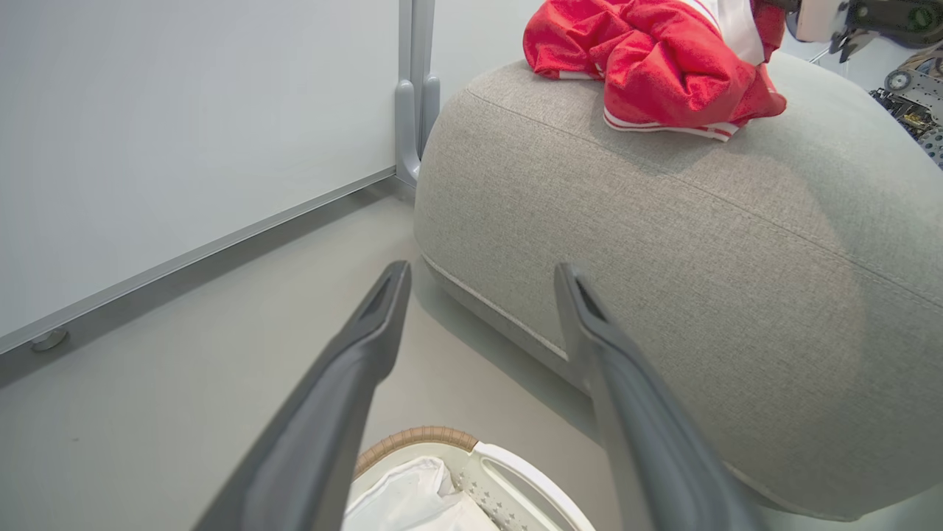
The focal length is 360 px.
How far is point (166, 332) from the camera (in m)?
0.456
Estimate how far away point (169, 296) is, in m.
0.496
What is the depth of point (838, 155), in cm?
29.2
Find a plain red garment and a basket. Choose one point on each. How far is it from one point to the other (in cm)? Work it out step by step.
Plain red garment: at (643, 45), depth ~ 28.5 cm
Basket: at (469, 456), depth ~ 27.9 cm
Offset in the image plane ~ 35.7 cm
Depth offset = 28.5 - 27.9 = 0.6 cm
Straight-line distance = sqrt(offset in the image plane**2 + depth offset**2) = sqrt(35.7**2 + 0.6**2) = 35.7 cm
